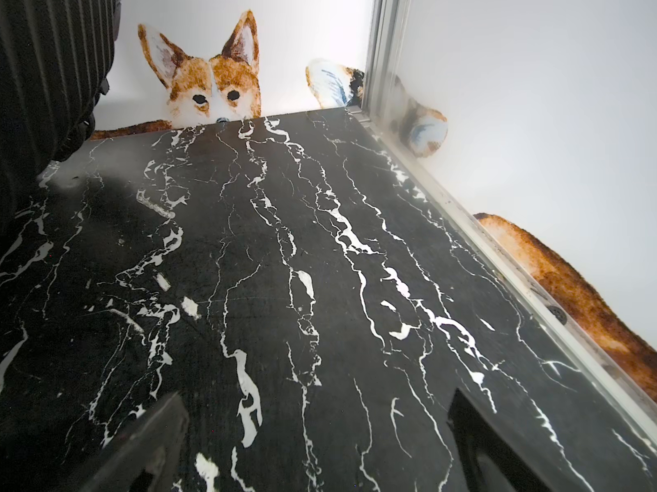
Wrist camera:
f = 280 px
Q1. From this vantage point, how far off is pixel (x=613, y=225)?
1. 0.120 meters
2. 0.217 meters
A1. 2

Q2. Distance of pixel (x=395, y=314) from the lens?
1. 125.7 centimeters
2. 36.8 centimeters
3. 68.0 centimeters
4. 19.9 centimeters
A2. 4

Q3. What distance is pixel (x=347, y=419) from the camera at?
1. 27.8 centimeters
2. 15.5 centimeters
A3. 2

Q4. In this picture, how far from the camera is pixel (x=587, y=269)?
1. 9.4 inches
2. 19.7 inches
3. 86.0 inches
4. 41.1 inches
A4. 1

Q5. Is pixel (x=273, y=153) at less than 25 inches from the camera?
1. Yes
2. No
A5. 1

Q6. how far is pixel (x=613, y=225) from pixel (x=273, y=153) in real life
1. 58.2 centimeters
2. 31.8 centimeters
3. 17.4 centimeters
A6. 2

